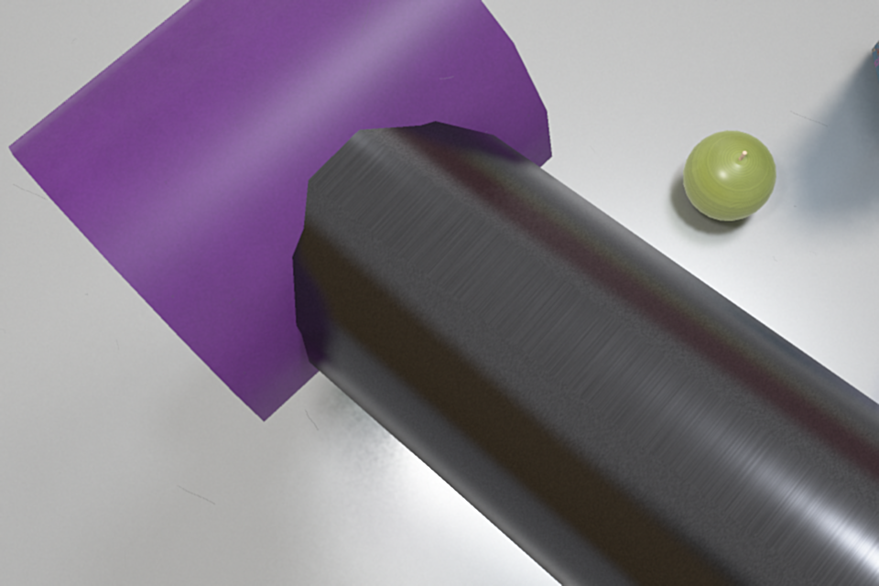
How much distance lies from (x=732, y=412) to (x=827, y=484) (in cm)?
1.9

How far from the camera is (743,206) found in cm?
66.4

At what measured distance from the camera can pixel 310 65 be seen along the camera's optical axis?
20.1 centimetres

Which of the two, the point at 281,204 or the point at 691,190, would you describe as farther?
the point at 691,190

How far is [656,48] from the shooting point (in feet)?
2.435

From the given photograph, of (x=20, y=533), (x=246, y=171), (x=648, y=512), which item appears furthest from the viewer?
(x=20, y=533)

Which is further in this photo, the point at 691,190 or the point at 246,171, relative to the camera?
the point at 691,190

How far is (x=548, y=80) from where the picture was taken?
2.416 feet

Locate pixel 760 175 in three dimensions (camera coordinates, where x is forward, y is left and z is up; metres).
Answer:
(0.658, -0.209, 0.077)

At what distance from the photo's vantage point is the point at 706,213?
68.4cm

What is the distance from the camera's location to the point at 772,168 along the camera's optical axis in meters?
0.665

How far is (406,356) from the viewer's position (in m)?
0.190

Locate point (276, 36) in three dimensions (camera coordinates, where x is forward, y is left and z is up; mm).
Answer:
(203, 33, 52)

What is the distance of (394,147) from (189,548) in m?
0.511

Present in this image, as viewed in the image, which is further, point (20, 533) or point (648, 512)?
point (20, 533)

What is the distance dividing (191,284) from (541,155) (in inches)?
3.45

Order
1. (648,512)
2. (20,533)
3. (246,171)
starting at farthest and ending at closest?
(20,533) → (246,171) → (648,512)

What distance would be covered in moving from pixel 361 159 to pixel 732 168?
0.503m

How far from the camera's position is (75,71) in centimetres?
74.4

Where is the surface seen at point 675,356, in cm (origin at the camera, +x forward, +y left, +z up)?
(17.6, -4.1, -1.1)

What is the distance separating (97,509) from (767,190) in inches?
19.09

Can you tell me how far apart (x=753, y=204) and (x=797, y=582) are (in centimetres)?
53.8

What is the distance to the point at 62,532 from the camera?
652 millimetres
